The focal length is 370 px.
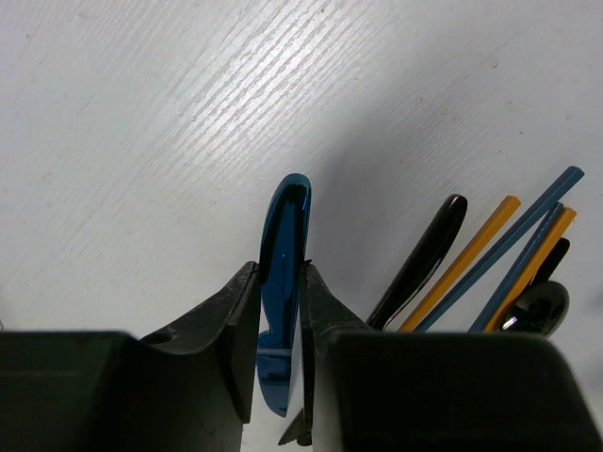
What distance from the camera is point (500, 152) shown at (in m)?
0.199

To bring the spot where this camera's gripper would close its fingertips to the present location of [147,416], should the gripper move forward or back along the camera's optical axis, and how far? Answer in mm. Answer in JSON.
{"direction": "back", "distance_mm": 113}

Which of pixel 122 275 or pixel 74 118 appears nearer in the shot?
pixel 74 118

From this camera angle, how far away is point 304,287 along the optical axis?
113mm

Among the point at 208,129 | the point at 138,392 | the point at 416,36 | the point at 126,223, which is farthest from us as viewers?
the point at 126,223

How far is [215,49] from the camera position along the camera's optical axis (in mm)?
192

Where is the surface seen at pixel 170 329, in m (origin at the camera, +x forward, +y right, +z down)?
(0.080, -0.027, 0.021)

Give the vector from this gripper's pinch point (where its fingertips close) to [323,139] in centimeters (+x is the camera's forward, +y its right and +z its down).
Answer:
(5.4, 2.1, -6.6)

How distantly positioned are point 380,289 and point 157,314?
0.147 meters

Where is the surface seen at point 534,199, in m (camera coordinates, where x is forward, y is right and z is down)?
(0.206, 0.135, -0.017)

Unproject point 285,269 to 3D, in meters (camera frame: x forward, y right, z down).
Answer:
(0.143, -0.004, 0.016)

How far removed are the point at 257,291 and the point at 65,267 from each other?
191 millimetres

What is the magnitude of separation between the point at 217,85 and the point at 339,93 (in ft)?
0.215

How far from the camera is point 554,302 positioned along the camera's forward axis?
0.728 feet

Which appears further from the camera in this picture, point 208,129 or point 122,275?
point 122,275

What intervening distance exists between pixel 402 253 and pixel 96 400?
20.8 centimetres

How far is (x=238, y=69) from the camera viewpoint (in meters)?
0.194

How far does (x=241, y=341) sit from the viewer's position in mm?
73

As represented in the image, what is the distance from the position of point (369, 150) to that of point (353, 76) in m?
0.039

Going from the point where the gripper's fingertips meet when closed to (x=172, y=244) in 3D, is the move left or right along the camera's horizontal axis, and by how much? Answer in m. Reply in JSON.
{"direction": "left", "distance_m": 0.070}

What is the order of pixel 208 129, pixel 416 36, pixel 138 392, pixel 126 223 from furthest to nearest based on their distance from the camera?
1. pixel 126 223
2. pixel 208 129
3. pixel 416 36
4. pixel 138 392

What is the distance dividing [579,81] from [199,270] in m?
0.234

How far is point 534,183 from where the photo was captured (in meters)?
0.203

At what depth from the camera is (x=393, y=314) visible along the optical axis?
234 mm

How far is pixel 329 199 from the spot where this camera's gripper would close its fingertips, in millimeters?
77

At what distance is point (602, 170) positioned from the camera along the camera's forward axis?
0.652ft

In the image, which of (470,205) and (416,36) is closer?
(416,36)
